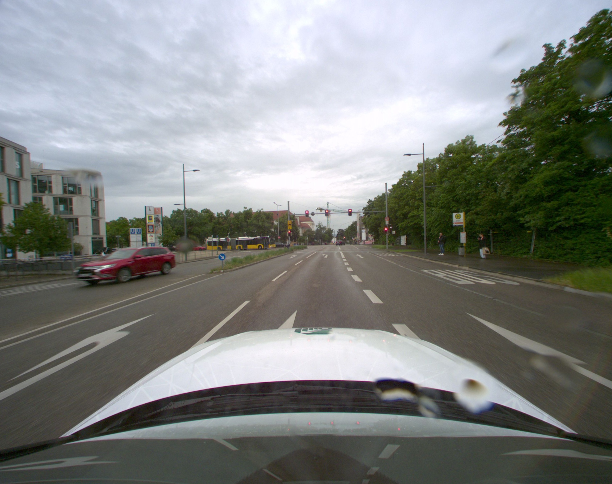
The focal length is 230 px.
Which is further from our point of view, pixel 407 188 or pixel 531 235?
pixel 407 188

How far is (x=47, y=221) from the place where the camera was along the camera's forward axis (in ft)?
78.9

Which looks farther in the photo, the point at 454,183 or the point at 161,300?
the point at 454,183

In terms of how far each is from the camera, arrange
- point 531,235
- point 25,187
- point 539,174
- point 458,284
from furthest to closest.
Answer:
1. point 25,187
2. point 531,235
3. point 539,174
4. point 458,284

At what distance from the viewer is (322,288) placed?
728 cm

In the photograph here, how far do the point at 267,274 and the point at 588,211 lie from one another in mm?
14951

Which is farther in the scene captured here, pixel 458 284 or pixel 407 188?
pixel 407 188

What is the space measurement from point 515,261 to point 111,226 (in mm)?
100865

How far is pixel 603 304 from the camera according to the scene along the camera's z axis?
5.46 m

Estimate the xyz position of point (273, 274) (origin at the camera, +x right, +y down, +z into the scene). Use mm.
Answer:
(-1676, 1521, 10506)

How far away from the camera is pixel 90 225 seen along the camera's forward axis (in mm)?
46760

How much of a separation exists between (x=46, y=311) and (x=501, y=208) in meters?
22.9

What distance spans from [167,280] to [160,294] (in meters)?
3.51

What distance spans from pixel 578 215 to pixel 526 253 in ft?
16.9

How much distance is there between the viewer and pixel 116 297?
7288 mm

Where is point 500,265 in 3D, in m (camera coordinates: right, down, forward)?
(9.62, 1.22, 11.56)

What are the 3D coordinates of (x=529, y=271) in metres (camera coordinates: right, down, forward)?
(8.90, 1.25, 9.30)

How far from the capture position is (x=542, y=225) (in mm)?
12853

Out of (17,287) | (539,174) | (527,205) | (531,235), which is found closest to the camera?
(17,287)

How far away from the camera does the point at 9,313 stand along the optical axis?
6.20 meters

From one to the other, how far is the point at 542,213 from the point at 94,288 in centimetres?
2222

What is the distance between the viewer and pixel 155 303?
240 inches

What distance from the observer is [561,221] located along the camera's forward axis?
12.0 meters
